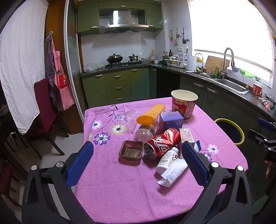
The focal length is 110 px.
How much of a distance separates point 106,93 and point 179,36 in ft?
5.87

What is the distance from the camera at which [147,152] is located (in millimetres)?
288

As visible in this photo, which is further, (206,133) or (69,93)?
(69,93)

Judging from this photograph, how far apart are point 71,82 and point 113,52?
4.433 ft

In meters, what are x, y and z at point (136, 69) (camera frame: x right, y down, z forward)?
(-0.013, -0.799, 1.852)

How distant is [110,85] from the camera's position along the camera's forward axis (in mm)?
1831

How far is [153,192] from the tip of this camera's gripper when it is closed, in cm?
18.9

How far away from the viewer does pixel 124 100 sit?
2.09 meters

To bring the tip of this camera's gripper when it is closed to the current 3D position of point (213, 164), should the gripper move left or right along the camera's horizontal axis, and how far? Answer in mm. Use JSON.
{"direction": "right", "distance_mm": 62}

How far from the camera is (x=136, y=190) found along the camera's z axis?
22.0 centimetres

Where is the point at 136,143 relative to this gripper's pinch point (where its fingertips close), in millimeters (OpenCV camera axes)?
(-2, 65, 211)

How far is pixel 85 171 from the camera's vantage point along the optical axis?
0.873 ft

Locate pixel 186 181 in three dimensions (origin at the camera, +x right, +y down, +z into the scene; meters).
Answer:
(0.135, 0.187, 0.224)

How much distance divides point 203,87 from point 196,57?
619mm

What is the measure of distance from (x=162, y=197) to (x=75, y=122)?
60.31 inches

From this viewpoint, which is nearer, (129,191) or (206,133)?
(129,191)

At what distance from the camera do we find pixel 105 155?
1.066 ft

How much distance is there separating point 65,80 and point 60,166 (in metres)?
1.30

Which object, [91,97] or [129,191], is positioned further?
[91,97]

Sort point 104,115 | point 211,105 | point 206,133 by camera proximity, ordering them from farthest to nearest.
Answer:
point 211,105 > point 104,115 > point 206,133

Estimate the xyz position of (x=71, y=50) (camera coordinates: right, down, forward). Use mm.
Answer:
(-940, -900, 1121)

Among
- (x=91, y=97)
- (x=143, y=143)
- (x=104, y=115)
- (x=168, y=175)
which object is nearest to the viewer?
(x=168, y=175)

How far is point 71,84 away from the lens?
108.6cm

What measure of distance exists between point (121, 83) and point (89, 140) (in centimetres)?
164.1

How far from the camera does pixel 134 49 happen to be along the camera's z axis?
83.72 inches

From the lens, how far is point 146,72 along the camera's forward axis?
1.94 meters

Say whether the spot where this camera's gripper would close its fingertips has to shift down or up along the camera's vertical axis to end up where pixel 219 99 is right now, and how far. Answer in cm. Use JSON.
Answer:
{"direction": "up", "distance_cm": 15.9}
